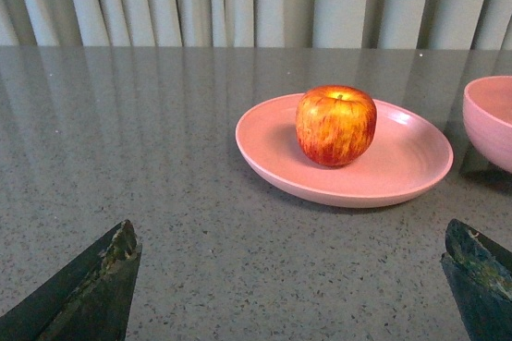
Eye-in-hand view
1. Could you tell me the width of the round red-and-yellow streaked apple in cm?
6.6 cm
